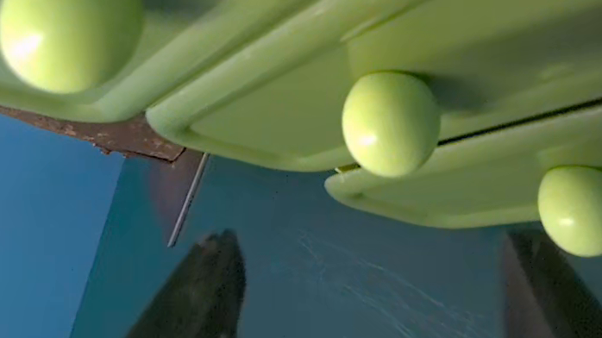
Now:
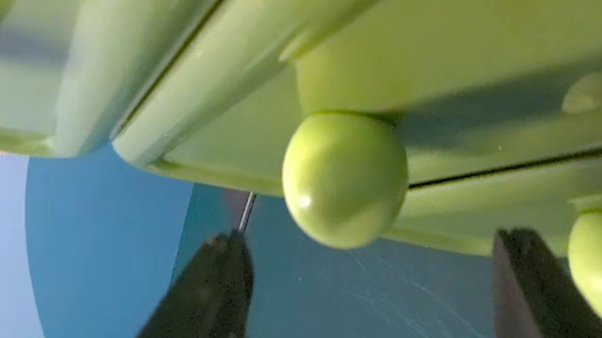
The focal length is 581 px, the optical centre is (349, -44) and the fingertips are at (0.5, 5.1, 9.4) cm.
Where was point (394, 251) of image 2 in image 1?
[350, 237]
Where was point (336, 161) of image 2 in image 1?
[395, 109]
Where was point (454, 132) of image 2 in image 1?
[475, 89]
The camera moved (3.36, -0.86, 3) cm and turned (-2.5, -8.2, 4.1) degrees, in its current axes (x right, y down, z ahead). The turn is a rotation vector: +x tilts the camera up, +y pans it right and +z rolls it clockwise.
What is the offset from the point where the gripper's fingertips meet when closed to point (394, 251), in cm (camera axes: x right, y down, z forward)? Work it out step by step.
Same point in image 1: (350, 237)
Lens distortion: small
Corrected for the turn = (350, 237) rotated by (2.5, 8.2, -4.1) degrees = (452, 206)
Shift in x = 452 - 394 = 58 px
Pixels from centre = 452 - 349 = 103 px
Depth = (focal length * move right - pixels from centre * move ahead) / shift = (581 * 3.36 - 103 * 3) / 58 = (1952.16 - 309) / 58 = 1643.16 / 58 = 28.3 cm
Right of the camera ≈ 2.2 cm
Down from the camera ≈ 13.4 cm
Offset = (right, down, depth) - fingertips = (2.2, 13.4, 28.3) - (0.5, 5.1, 9.4) = (1.7, 8.3, 18.9) cm
Between the fingers? no
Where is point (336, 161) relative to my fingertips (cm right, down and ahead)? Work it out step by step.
Same point in image 1: (395, 109)
Lens distortion: small
Corrected for the turn = (395, 109) rotated by (2.5, 8.2, -4.1) degrees = (489, 79)
Shift in x = 489 - 336 = 153 px
Pixels from centre = 489 - 349 = 140 px
Depth = (focal length * move right - pixels from centre * move ahead) / shift = (581 * 3.36 - 140 * 3) / 153 = (1952.16 - 420) / 153 = 1532.16 / 153 = 10.0 cm
Right of the camera ≈ -0.2 cm
Down from the camera ≈ 3.3 cm
Offset = (right, down, depth) - fingertips = (-0.2, 3.3, 10.0) - (0.5, 5.1, 9.4) = (-0.7, -1.8, 0.6) cm
Between the fingers? maybe
